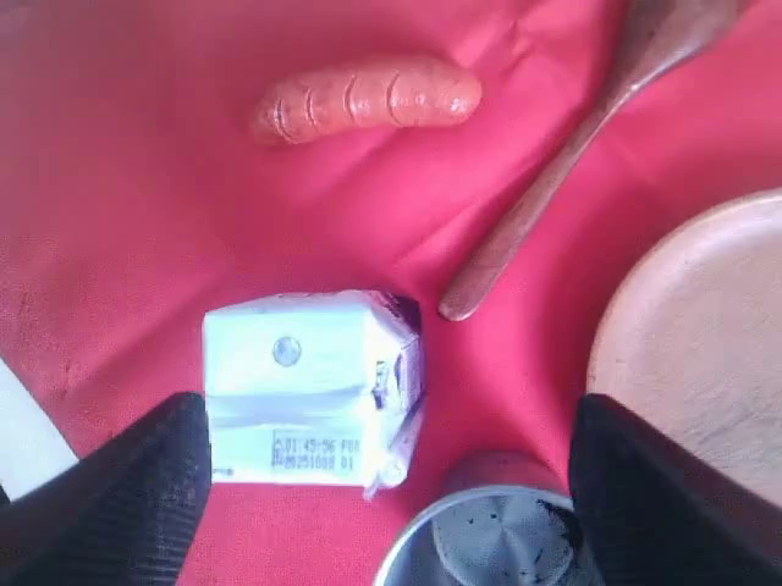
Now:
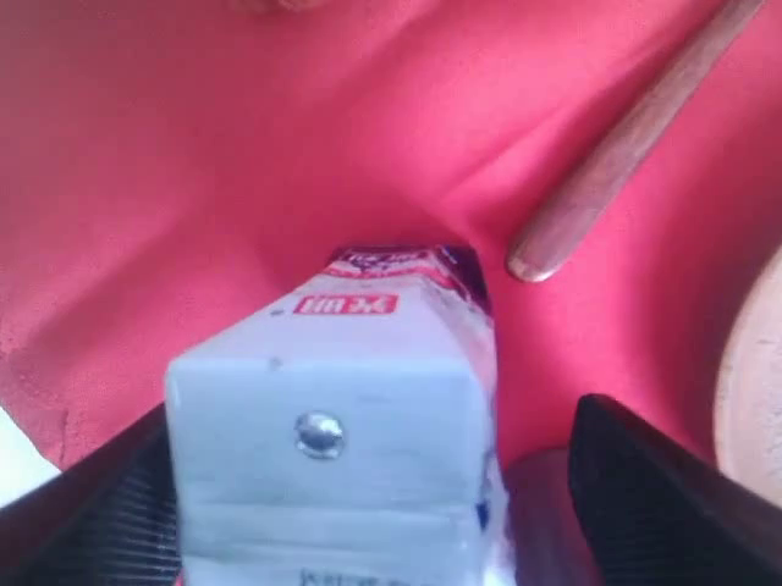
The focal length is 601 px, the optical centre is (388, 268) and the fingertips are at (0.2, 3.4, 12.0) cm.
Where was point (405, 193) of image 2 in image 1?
[367, 261]
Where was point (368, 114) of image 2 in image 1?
[341, 208]
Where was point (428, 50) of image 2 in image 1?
[382, 167]
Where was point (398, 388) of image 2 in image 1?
[330, 321]
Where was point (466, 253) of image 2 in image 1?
[408, 299]
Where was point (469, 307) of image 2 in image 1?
[399, 321]
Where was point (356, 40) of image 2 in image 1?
[334, 162]
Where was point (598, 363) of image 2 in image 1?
[505, 379]
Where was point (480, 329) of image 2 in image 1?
[400, 327]
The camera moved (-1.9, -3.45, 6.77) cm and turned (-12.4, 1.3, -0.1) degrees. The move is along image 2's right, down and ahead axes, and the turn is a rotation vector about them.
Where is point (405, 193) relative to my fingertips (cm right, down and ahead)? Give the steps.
Match in image 1: (367, 261)
Lens distortion: small
With the camera's turn undone = (367, 261) rotated by (12.4, -1.3, 0.1) degrees = (353, 128)
Shift in y = 128 - 193 = -65 px
Pixels from centre = 128 - 268 = -140 px
Depth = (focal length * move down - pixels from centre * move ahead) / shift = (601 * (-3.45) - (-140) * 6.77) / (-65) = (-2073.45 - (-947.8)) / (-65) = -1125.65 / (-65) = 17.3 cm
Right of the camera = (x - centre x) * depth / focal length = (405 - 388) * 17.3 / 601 = 0.5 cm
Down from the camera = (y - centre y) * depth / focal length = (193 - 268) * 17.3 / 601 = -2.2 cm
Offset = (right, down, depth) - fingertips = (0.5, -2.2, 17.3) - (0.2, 3.4, 12.0) = (0.3, -5.6, 5.3) cm
Would the fingertips close on that exact spot? no
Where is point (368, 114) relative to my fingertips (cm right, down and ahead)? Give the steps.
Match in image 1: (341, 208)
Lens distortion: small
With the camera's turn undone = (341, 208) rotated by (12.4, -1.3, 0.1) degrees = (325, 71)
Shift in x = 325 - 368 = -43 px
Pixels from centre = 325 - 388 = -63 px
Depth = (focal length * move right - pixels from centre * move ahead) / shift = (601 * (-1.9) - (-63) * 6.77) / (-43) = (-1141.9 - (-426.51)) / (-43) = -715.39 / (-43) = 16.6 cm
Right of the camera = (x - centre x) * depth / focal length = (368 - 388) * 16.6 / 601 = -0.6 cm
Down from the camera = (y - centre y) * depth / focal length = (114 - 268) * 16.6 / 601 = -4.3 cm
Offset = (right, down, depth) - fingertips = (-0.6, -4.3, 16.6) - (0.2, 3.4, 12.0) = (-0.8, -7.7, 4.6) cm
Would the fingertips close on that exact spot? no
